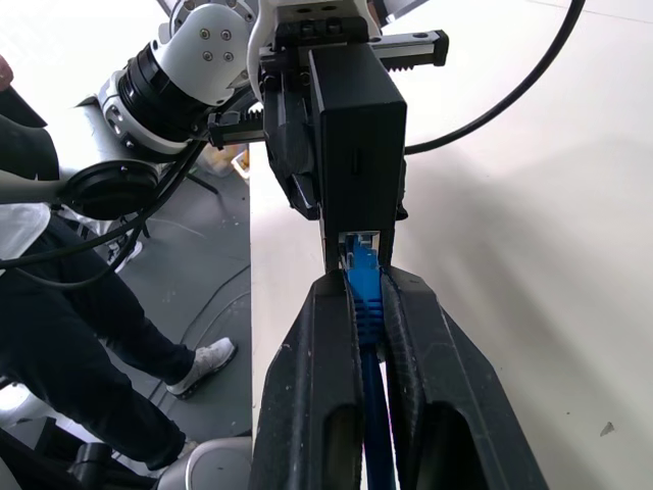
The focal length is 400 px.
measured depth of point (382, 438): 7.1 cm
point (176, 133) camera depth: 26.6 cm
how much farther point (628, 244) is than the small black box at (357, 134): 12.4 cm
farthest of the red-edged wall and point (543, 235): red-edged wall not found
